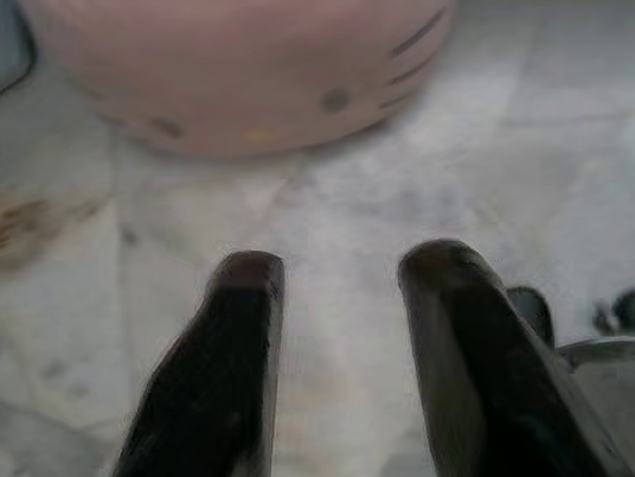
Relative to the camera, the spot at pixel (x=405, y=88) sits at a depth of 552 mm.
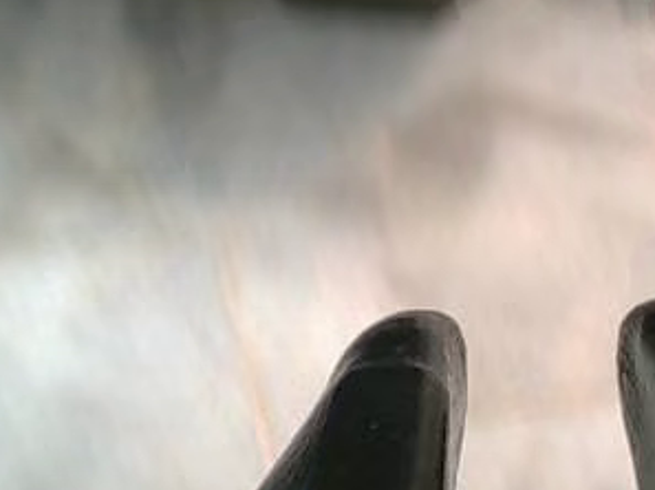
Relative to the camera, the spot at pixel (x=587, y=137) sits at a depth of 682 mm.
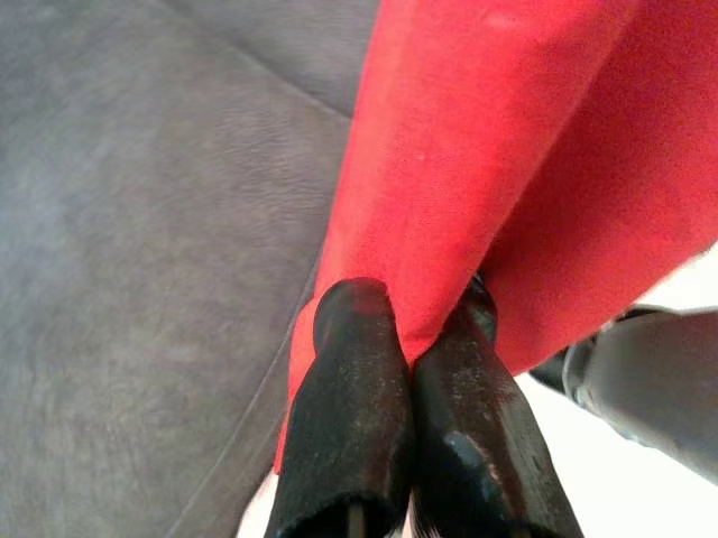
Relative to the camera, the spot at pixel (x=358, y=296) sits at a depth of 75 mm.
